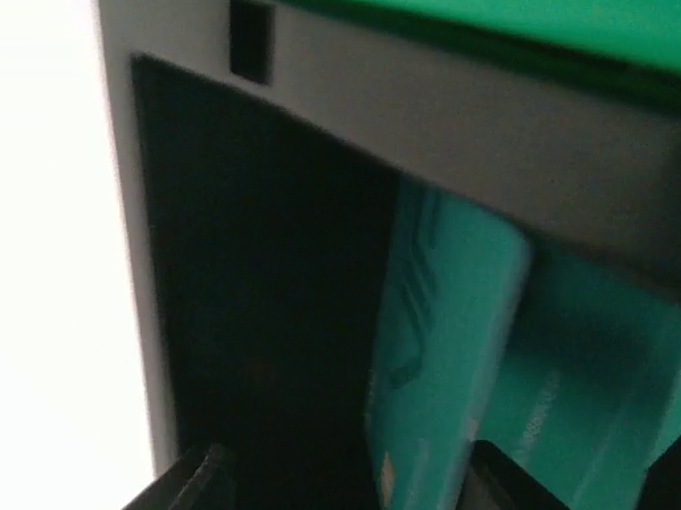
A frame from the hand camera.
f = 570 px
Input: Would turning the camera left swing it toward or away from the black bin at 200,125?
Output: toward
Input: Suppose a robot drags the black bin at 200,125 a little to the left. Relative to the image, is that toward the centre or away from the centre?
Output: away from the centre
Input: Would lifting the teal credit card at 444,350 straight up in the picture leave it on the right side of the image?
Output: yes
